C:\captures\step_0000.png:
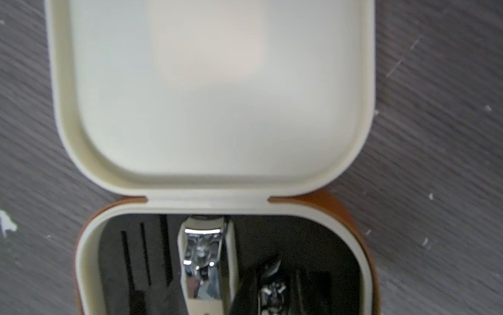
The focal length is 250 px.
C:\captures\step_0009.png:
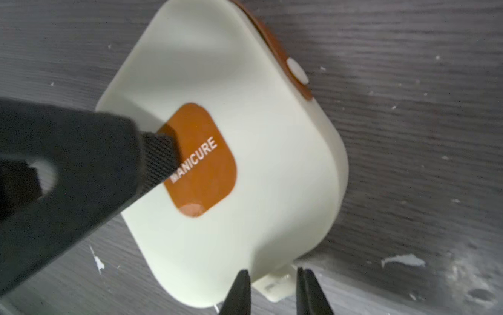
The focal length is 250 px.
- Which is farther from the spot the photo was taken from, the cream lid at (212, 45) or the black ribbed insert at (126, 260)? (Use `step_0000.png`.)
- the black ribbed insert
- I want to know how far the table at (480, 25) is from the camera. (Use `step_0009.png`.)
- approximately 72 millimeters
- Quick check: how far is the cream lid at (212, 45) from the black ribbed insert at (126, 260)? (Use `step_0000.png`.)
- approximately 82 millimeters
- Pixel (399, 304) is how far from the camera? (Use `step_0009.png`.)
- approximately 104 millimeters
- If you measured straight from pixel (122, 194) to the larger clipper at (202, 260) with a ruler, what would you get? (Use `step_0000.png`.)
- approximately 45 millimeters
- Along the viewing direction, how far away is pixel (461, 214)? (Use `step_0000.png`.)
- approximately 85 millimeters
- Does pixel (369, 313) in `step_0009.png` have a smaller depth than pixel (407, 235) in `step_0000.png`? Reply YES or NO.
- NO
